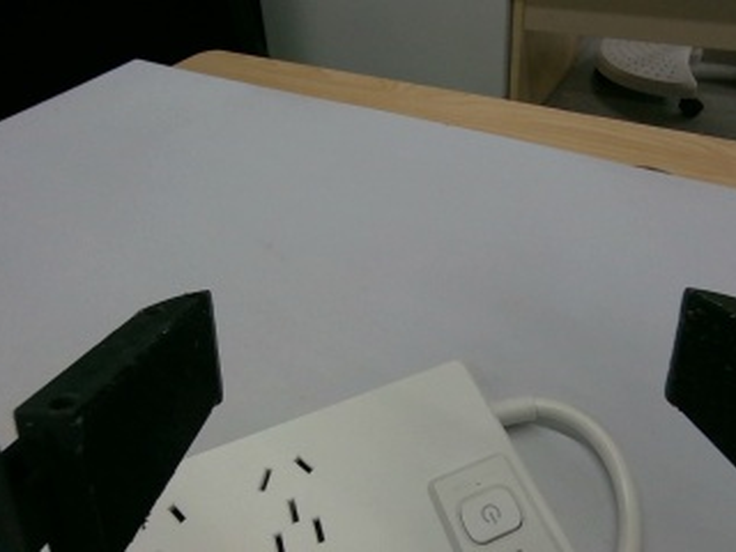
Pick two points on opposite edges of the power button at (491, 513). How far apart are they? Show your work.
Physical span ~ 1.8 cm
Endpoints: (464, 527), (516, 502)
Span in the image = sqrt((516 - 464)**2 + (527 - 502)**2) = 58 px
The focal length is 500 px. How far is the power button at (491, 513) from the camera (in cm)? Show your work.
Distance from the camera = focal length * physical span / span in the image = 500 * 1.8 / 58 = 15.5 cm
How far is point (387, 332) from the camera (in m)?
0.243
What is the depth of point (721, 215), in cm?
28.3
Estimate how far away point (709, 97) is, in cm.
156.2
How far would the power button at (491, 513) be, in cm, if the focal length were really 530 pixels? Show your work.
Distance from the camera = focal length * physical span / span in the image = 530 * 1.8 / 58 = 16.4 cm
